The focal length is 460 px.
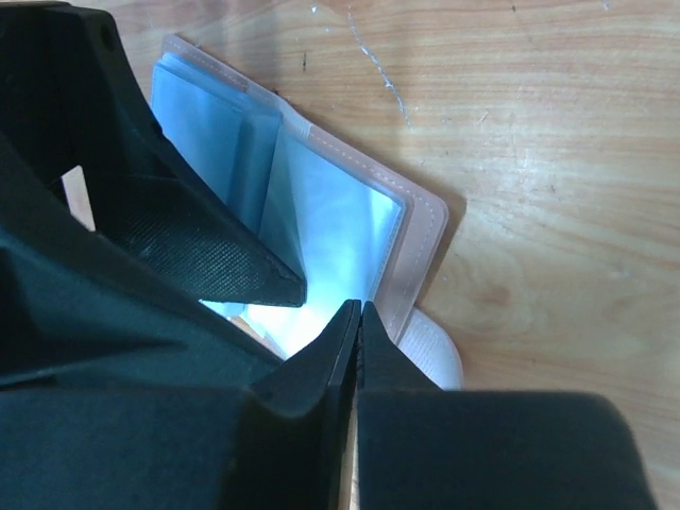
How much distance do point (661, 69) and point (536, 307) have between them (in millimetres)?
67

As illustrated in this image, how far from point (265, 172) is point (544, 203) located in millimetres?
106

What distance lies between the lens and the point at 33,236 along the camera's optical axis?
0.339 feet

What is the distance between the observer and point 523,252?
0.127 meters

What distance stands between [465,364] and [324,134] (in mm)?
94

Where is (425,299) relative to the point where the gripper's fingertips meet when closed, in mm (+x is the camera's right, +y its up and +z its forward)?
(23, 4, 4)

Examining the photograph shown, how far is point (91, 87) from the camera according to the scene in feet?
0.488

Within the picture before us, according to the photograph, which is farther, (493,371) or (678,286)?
(493,371)

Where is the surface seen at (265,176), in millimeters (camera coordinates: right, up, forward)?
(-29, 31, 183)

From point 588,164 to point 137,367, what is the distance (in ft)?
0.437

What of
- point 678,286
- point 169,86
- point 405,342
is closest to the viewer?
point 678,286

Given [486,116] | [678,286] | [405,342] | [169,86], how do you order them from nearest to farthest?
[678,286] → [486,116] → [405,342] → [169,86]

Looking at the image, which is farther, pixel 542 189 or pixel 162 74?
pixel 162 74

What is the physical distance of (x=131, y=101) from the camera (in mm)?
156

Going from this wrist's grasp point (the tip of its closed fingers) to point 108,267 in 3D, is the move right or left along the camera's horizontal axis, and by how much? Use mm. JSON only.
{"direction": "left", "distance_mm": 62}

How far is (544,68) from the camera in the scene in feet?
0.369

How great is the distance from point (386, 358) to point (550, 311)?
60mm

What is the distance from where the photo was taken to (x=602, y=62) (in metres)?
0.103

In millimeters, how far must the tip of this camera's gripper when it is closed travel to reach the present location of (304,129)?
70

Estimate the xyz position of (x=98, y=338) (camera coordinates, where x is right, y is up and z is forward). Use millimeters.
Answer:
(-65, -23, 129)

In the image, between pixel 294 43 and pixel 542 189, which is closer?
pixel 542 189

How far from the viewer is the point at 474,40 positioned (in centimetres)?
12.3

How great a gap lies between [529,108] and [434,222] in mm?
44

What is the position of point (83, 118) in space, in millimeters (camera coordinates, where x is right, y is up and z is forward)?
(-83, 44, 154)

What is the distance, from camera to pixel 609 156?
107 millimetres

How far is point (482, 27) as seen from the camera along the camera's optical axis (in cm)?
12.0

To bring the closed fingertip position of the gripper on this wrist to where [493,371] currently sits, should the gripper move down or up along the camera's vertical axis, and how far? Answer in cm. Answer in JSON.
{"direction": "down", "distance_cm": 1.9}
